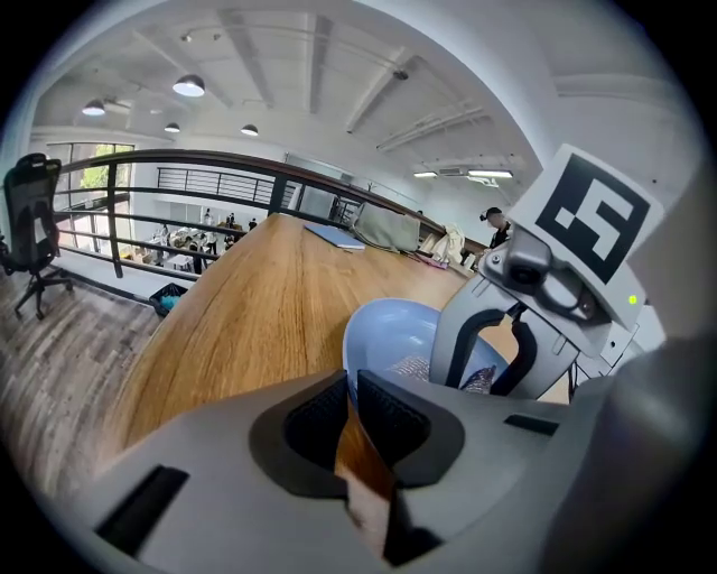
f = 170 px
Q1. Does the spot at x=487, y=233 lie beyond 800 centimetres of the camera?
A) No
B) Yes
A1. A)

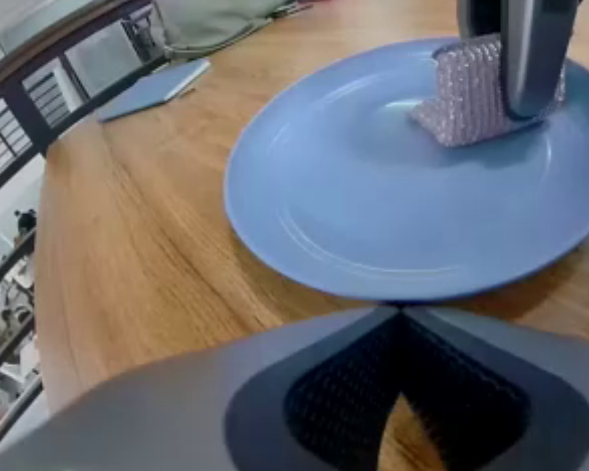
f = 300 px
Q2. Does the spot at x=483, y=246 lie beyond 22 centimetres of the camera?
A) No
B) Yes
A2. A)

